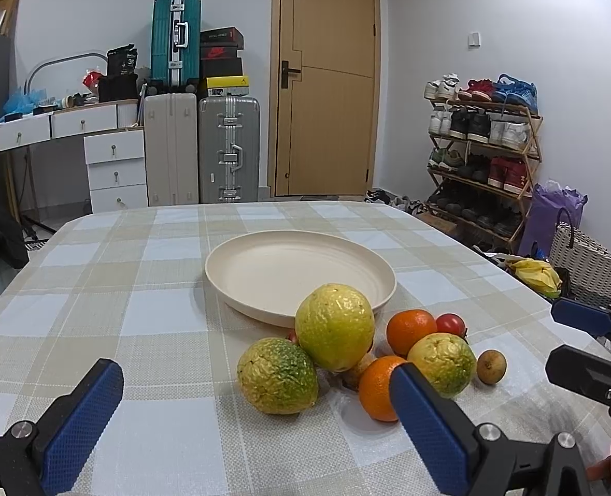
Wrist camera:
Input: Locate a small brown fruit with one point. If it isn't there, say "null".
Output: (492,367)
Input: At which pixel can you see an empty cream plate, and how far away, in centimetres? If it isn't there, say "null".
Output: (299,266), 47.8 centimeters
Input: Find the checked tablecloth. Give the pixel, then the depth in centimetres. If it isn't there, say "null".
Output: (159,307), 35.1 centimeters
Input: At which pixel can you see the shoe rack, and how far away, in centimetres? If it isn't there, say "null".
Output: (480,151), 209.3 centimeters
